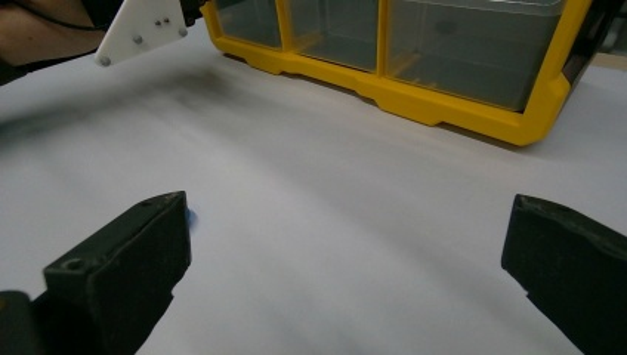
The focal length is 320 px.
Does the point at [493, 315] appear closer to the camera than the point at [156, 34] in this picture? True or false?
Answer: true
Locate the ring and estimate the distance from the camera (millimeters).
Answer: not in this picture
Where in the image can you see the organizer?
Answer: [473, 111]
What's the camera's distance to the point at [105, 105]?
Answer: 362mm
